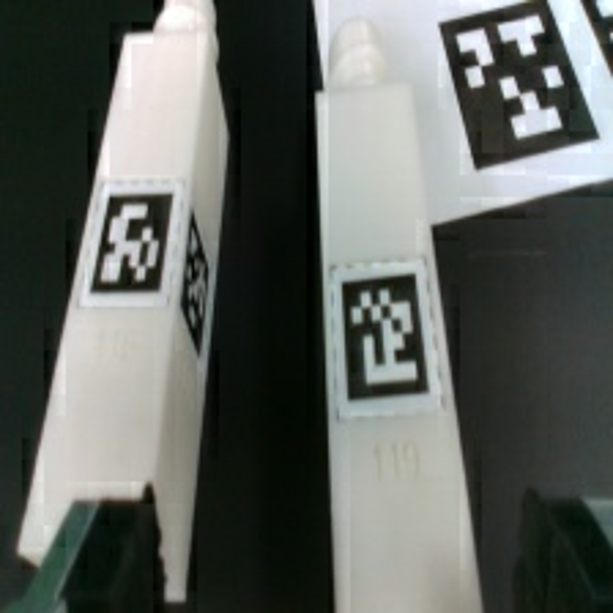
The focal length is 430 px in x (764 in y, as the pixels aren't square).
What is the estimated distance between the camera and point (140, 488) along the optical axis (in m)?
0.104

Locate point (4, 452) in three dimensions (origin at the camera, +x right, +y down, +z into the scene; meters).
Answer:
(-0.101, 0.028, 0.142)

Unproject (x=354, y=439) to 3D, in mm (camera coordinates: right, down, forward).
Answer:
(10, 18, 103)

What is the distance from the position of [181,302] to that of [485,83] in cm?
13.0

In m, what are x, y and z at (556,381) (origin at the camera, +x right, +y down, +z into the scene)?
(0.077, 0.014, 0.136)

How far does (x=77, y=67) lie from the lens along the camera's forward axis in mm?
199

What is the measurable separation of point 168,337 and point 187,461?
2.3 cm

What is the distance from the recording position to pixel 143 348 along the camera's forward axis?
11.5cm

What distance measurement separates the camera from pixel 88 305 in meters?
0.121

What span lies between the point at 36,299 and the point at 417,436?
141 mm

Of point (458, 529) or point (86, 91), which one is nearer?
point (458, 529)

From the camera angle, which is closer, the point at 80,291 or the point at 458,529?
the point at 458,529

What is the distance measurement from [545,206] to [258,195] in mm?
106

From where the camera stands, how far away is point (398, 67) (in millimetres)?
183

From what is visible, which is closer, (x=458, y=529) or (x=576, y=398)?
(x=458, y=529)

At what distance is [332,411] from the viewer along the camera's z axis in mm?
106

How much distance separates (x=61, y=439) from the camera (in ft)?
0.356

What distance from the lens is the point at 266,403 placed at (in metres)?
0.141

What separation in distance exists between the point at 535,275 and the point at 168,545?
12.6cm

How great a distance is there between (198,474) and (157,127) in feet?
0.210

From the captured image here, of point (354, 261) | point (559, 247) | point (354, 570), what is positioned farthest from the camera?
point (559, 247)

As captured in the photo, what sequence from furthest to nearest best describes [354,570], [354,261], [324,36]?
[324,36] → [354,261] → [354,570]

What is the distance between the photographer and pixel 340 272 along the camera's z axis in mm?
118
